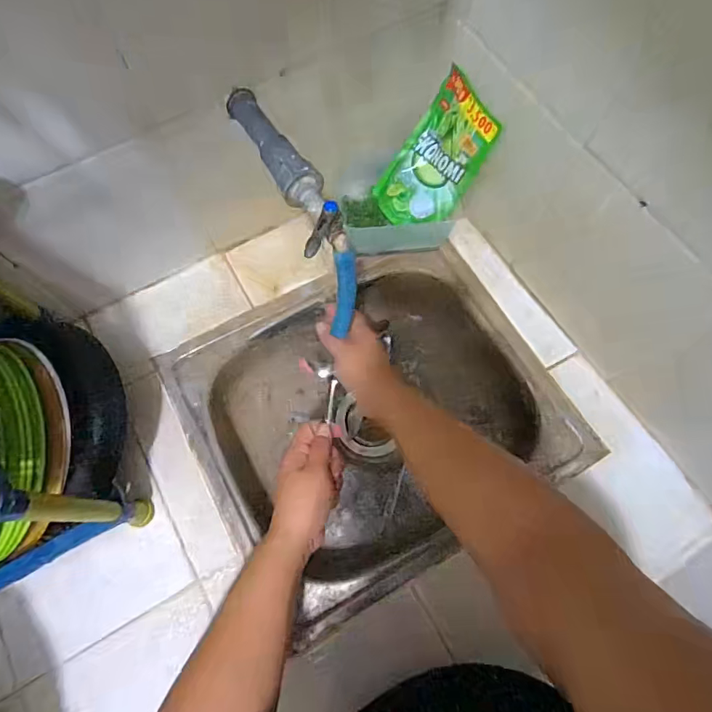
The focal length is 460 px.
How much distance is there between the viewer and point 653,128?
0.385 meters

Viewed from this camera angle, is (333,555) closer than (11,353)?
No

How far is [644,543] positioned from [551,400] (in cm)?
19.2

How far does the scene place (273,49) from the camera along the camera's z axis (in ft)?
1.646

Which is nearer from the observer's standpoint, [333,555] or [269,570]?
[269,570]

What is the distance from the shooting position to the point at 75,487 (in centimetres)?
46.0

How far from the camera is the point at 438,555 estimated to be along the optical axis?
522 mm

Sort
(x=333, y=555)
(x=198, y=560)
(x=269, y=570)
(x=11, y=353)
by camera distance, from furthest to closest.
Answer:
(x=333, y=555) > (x=198, y=560) > (x=11, y=353) > (x=269, y=570)

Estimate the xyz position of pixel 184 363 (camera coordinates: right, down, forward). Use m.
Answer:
(-0.224, 0.010, 0.602)

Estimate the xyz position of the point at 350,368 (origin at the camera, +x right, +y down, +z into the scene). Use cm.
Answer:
(-0.6, 1.4, 49.9)

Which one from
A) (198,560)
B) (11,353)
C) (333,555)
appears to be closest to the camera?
(11,353)

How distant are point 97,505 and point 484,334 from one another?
506mm

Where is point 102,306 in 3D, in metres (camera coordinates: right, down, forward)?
(-0.333, -0.065, 0.607)

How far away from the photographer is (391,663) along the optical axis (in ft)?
1.656

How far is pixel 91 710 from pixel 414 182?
0.700m

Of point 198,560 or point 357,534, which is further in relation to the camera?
point 357,534

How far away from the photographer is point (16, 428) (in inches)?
17.27

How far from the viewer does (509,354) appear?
0.619 metres

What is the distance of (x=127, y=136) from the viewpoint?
1.511 feet

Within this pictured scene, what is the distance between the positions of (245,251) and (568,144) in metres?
0.426

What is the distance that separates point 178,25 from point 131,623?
62.9 centimetres

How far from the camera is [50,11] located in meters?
0.390

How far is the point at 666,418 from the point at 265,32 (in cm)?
62.7
